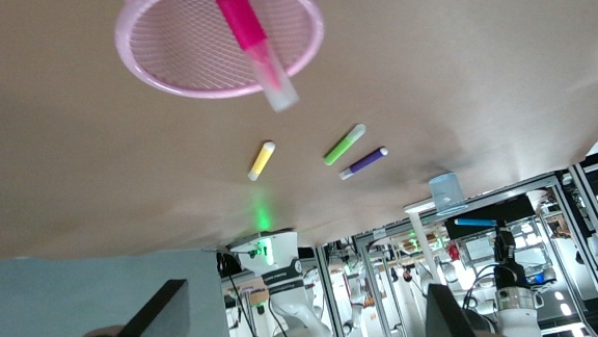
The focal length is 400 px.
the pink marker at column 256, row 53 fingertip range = 12.0 centimetres
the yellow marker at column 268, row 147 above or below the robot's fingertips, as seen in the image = above
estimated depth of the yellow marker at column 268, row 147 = 55.4 centimetres
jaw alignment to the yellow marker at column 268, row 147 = 8.2 centimetres to the left; 3.7 centimetres up
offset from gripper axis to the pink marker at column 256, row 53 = 2.9 centimetres to the left; 10.8 centimetres up
